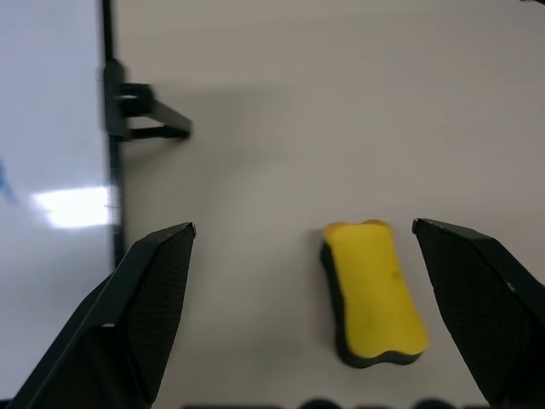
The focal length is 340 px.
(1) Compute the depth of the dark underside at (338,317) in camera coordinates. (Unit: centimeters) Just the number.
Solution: 17.1
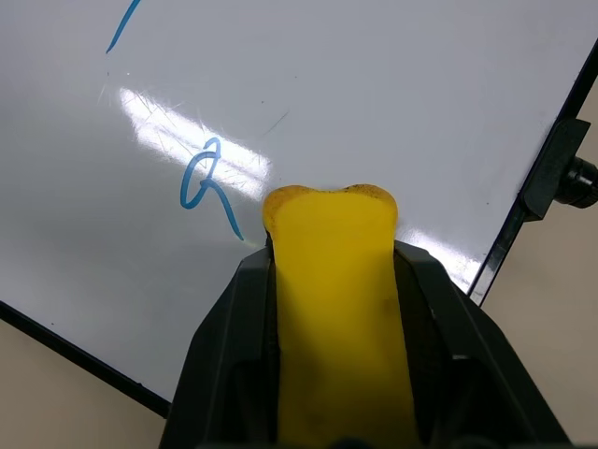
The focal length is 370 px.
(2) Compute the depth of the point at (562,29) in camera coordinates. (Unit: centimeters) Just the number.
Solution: 11.7
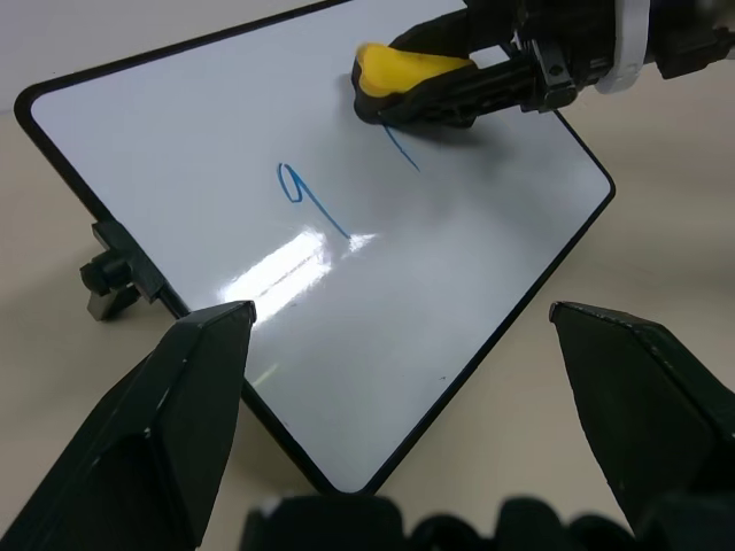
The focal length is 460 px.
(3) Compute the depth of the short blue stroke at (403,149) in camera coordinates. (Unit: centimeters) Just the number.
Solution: 23.6
